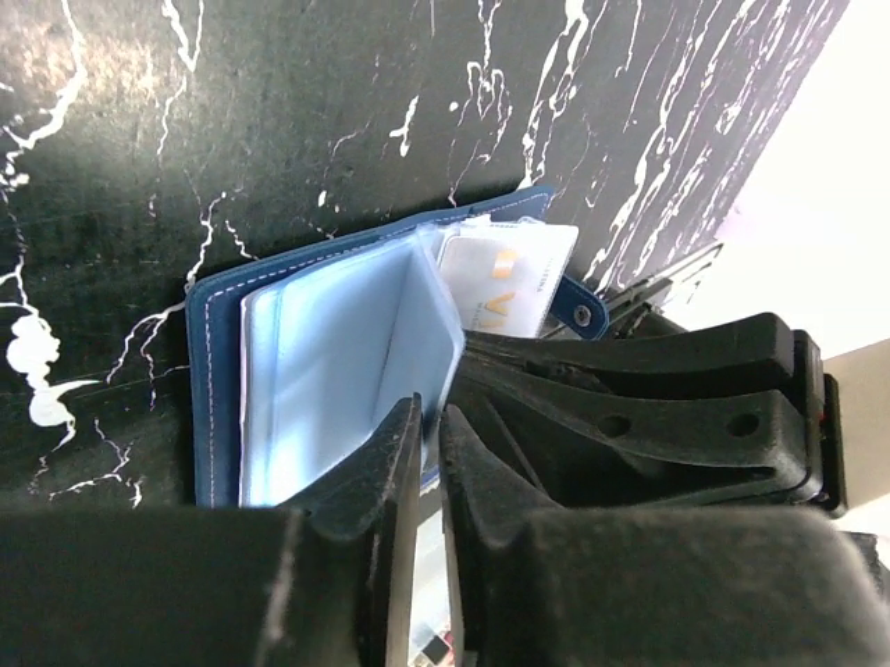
To be in line with the card holder at <214, 299>, the fingertips should slide 48 mm left.
